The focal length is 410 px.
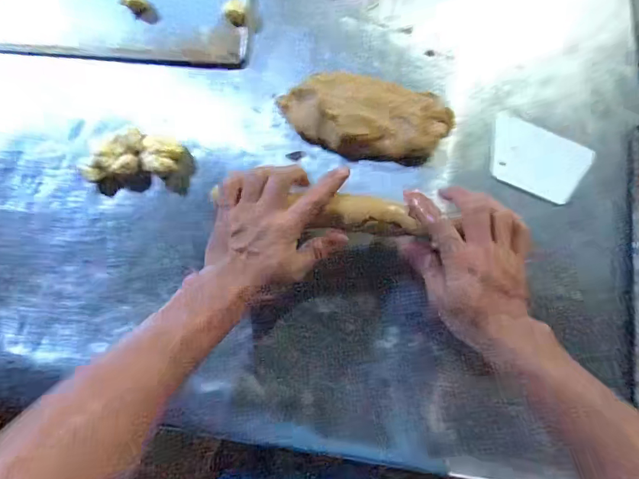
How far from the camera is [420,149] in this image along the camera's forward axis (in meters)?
0.459

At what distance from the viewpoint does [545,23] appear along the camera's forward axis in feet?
1.643

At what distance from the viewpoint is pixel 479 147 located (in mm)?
480

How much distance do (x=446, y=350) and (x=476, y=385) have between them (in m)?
0.040

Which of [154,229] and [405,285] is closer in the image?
[405,285]

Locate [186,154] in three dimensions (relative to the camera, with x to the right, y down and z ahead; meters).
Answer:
(-0.157, -0.100, 0.482)

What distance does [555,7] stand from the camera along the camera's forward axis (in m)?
0.508

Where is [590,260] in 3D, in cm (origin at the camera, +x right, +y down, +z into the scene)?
(30.1, 2.3, 45.5)

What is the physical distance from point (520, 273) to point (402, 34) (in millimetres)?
322

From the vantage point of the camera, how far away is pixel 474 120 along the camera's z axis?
48.3 cm

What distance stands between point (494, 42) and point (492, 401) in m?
0.409

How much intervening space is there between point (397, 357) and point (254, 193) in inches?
8.82

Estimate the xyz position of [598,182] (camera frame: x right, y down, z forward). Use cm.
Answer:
(31.8, -6.5, 46.7)

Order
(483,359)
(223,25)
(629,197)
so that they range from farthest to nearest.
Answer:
(223,25), (629,197), (483,359)

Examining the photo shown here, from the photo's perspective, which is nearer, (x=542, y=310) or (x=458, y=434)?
(x=458, y=434)

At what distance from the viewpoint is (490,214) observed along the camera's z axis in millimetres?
387

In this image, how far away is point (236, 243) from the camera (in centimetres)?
39.2

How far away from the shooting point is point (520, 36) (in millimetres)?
498

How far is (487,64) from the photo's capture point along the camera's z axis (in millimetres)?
493

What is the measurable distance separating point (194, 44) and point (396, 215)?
341 millimetres

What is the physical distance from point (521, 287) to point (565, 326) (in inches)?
4.38

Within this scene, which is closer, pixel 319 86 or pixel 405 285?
pixel 405 285

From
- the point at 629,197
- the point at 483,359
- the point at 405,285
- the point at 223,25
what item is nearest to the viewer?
the point at 483,359
